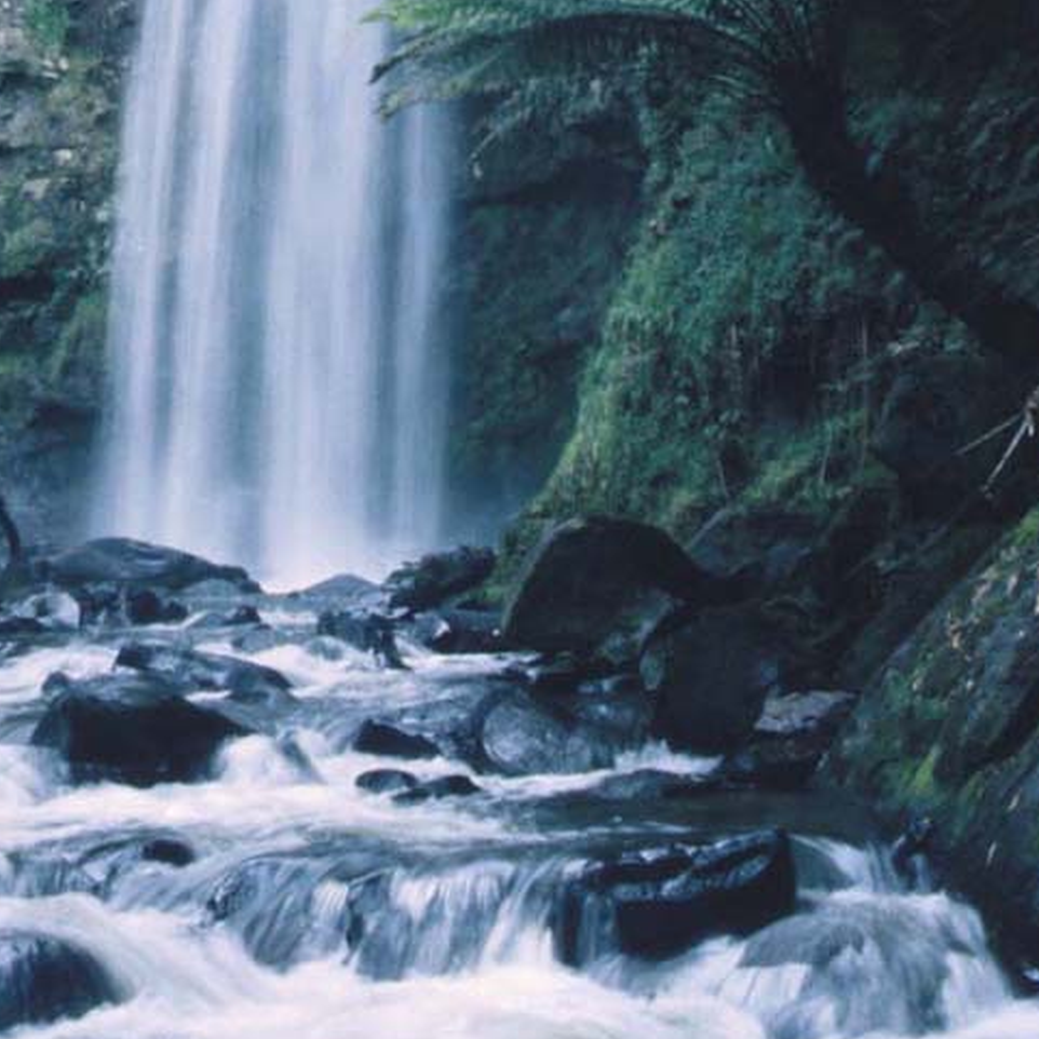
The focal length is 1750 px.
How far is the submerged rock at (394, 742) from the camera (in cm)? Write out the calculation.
Edge pixels: (352, 733), (438, 751)
Real size ≈ 37.3 cm
Size in the image = √((438 - 352)² + (751 - 733)²) = 88 px
Distance = focal length · real size / size in the image = 1750 · 37.3 / 88 = 741.8 cm
